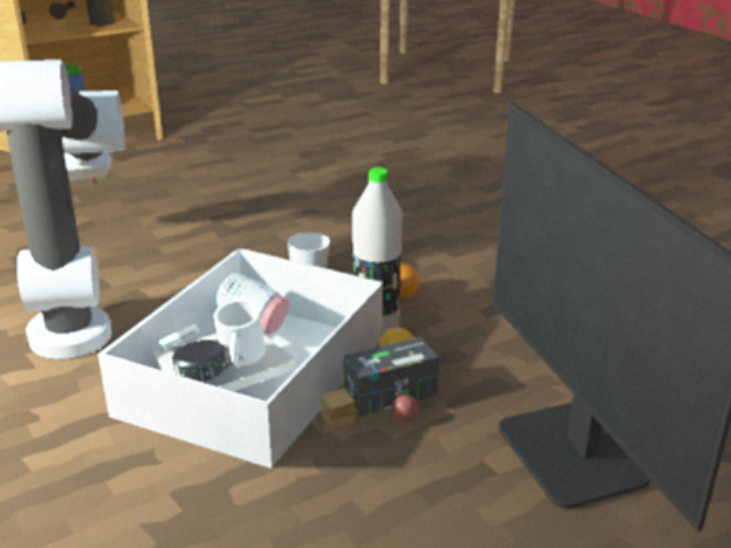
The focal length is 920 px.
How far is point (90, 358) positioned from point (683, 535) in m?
1.040

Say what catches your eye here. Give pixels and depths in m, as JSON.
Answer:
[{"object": "monitor", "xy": [617, 326], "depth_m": 1.234}, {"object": "jar", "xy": [257, 293], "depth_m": 1.640}, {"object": "cube", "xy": [338, 408], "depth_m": 1.470}, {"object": "mug", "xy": [240, 340], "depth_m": 1.485}]

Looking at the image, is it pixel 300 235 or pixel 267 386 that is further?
pixel 300 235

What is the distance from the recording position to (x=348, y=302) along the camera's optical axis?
5.607ft

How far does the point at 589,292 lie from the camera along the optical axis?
1292 mm

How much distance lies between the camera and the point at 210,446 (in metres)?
1.440

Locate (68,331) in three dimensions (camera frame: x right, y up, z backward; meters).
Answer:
(-0.523, -0.103, -1.664)

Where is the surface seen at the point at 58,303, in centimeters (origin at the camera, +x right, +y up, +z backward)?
(-52.8, -5.2, -162.6)

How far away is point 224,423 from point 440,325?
52.2cm

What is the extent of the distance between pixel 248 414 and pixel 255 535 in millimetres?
181

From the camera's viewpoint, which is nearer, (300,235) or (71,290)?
(71,290)

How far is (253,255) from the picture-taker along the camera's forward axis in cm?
175.9

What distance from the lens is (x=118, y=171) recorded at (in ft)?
7.889

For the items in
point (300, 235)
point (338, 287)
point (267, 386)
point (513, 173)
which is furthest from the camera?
point (300, 235)

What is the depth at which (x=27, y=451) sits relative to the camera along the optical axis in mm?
1440

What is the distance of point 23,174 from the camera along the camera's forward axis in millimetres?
1534

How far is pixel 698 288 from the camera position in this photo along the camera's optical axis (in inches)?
41.50

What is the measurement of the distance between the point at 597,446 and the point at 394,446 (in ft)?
1.041
